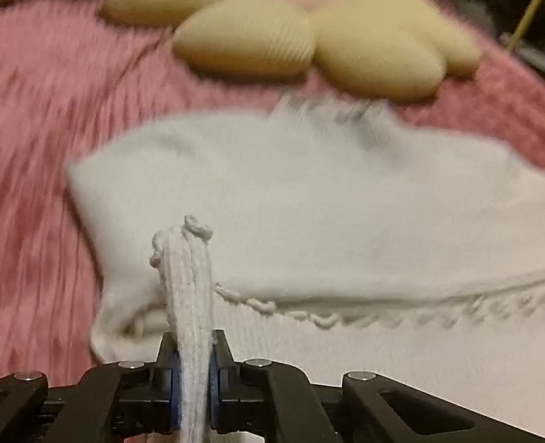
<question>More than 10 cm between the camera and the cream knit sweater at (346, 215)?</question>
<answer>yes</answer>
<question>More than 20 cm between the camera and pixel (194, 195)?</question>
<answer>yes</answer>
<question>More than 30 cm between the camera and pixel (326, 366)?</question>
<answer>no</answer>
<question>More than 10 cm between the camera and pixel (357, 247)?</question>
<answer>yes</answer>
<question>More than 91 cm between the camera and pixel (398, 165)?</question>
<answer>no</answer>
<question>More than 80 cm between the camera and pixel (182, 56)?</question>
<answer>no</answer>
